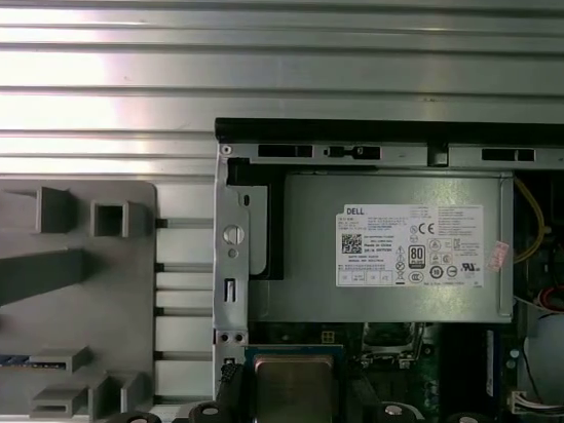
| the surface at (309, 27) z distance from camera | 37.6 centimetres |
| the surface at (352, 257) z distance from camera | 21.1 centimetres |
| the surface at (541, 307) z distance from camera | 34.2 centimetres |
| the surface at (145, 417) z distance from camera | 10.1 centimetres |
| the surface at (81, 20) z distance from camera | 36.7 centimetres |
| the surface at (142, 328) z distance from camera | 35.4 centimetres |
